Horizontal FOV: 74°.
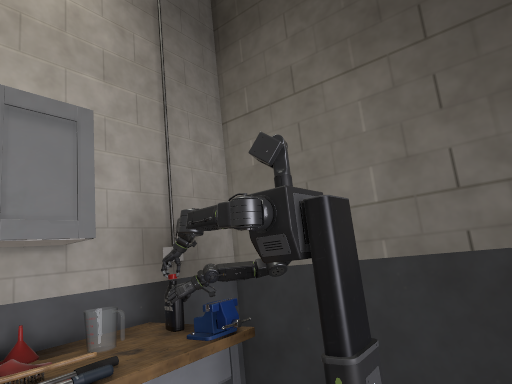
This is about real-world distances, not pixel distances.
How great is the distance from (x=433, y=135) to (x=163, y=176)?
4.942 feet

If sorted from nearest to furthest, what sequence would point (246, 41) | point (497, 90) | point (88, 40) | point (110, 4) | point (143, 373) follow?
point (143, 373) → point (497, 90) → point (88, 40) → point (110, 4) → point (246, 41)

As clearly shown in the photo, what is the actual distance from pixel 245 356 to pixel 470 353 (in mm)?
1337

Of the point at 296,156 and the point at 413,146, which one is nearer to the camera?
the point at 413,146

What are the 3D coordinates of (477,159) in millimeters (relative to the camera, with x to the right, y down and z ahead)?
(1037, -152, 1600)

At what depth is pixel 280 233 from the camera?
3.486ft

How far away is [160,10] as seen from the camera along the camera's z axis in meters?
2.291

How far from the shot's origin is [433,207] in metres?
1.694

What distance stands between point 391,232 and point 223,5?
216.2 centimetres

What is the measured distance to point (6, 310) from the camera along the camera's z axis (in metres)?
1.321

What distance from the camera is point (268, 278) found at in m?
2.240

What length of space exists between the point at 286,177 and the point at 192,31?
1869 mm

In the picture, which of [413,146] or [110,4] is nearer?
[413,146]

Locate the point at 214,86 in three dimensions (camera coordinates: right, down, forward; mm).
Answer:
(-320, -814, 2636)

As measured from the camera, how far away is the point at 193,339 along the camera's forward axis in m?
1.270

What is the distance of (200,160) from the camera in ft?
7.715

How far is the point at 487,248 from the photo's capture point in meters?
1.548

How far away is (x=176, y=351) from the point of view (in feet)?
3.710

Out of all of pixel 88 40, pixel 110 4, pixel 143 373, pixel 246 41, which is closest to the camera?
pixel 143 373

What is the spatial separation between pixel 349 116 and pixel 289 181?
99.4cm

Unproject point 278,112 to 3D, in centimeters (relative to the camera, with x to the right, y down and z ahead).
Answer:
(15.2, -53.7, 230.9)

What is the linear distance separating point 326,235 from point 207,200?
56.34 inches

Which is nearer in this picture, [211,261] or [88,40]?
[88,40]
